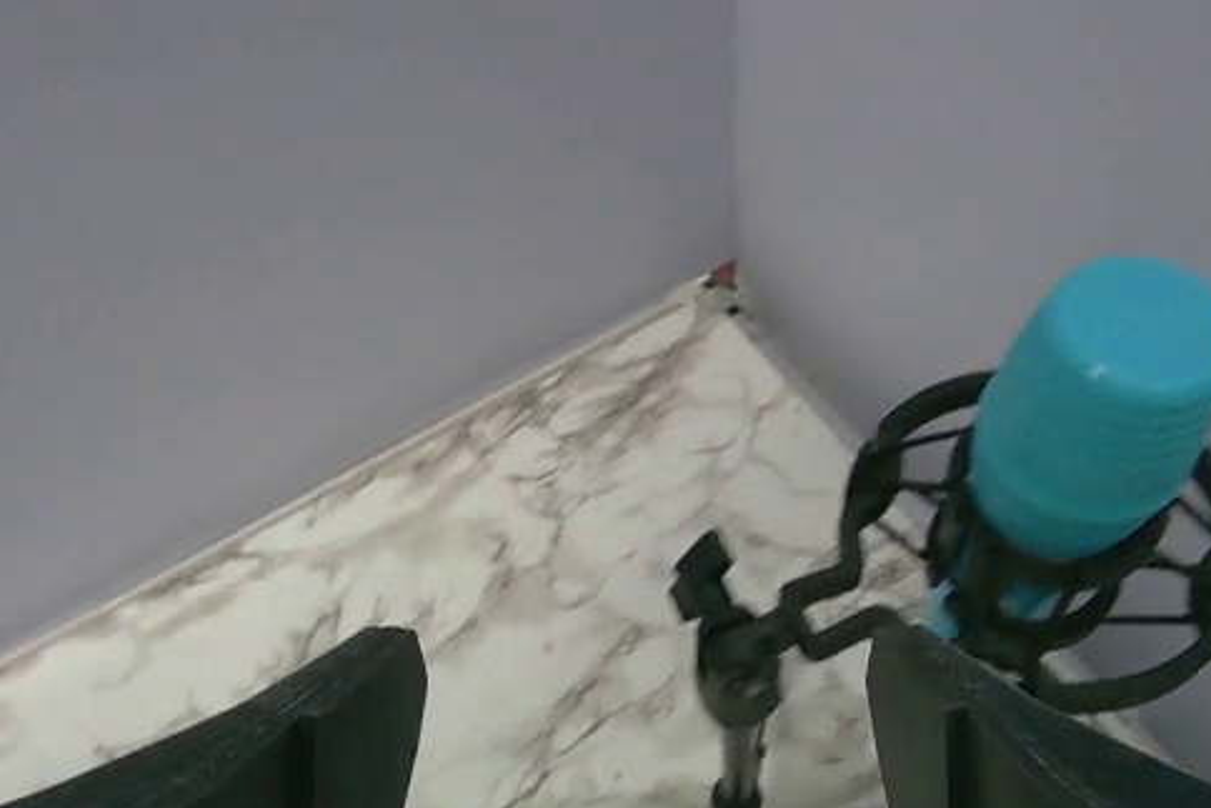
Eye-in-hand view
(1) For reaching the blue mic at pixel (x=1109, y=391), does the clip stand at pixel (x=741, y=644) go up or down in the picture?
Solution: Up
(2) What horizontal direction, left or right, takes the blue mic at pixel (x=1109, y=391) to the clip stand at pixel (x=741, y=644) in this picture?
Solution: Left
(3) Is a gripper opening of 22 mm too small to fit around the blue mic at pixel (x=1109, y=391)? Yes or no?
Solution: Yes
